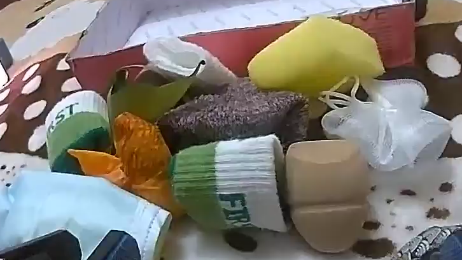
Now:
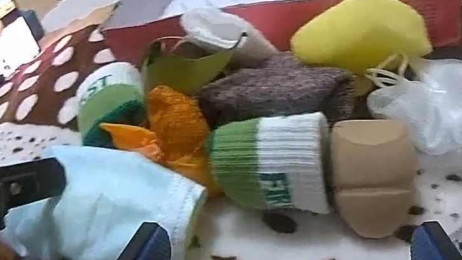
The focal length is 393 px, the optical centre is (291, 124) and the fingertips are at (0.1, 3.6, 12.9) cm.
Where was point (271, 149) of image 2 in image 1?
[229, 171]
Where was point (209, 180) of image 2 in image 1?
[171, 201]
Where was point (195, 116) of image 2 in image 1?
[157, 141]
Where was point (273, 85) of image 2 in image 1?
[231, 110]
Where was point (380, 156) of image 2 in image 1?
[334, 174]
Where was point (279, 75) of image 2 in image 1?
[236, 100]
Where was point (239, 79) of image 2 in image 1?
[198, 105]
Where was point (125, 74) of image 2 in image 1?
[91, 102]
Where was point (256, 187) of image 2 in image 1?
[216, 207]
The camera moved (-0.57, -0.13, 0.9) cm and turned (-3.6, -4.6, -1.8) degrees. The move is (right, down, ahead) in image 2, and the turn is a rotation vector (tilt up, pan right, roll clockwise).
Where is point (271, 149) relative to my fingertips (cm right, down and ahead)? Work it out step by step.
Match in image 1: (229, 171)
Lens distortion: too large to triangulate
Estimated depth ≈ 16.0 cm
Right of the camera = (x - centre x) · depth / focal length = (271 - 291) · 16.0 / 393 = -0.8 cm
Down from the camera = (y - centre y) · depth / focal length = (149 - 124) · 16.0 / 393 = 1.0 cm
Offset = (right, down, depth) - fingertips = (-0.8, 1.0, 16.0) - (0.1, 3.6, 12.9) = (-0.9, -2.6, 3.1) cm
Would closing now pinch that exact spot? no
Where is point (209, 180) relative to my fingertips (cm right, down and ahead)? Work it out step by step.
Match in image 1: (171, 201)
Lens distortion: small
With the camera's turn undone = (171, 201) rotated by (3.6, 4.6, 1.8) degrees = (204, 171)
Shift in y = 171 - 180 = -9 px, too small to triangulate
Estimated depth ≈ 18.0 cm
Right of the camera = (x - centre x) · depth / focal length = (209 - 291) · 18.0 / 393 = -3.8 cm
Down from the camera = (y - centre y) · depth / focal length = (180 - 124) · 18.0 / 393 = 2.6 cm
Offset = (right, down, depth) - fingertips = (-3.8, 2.6, 18.0) - (0.1, 3.6, 12.9) = (-3.9, -1.0, 5.1) cm
Would closing now pinch that exact spot? no
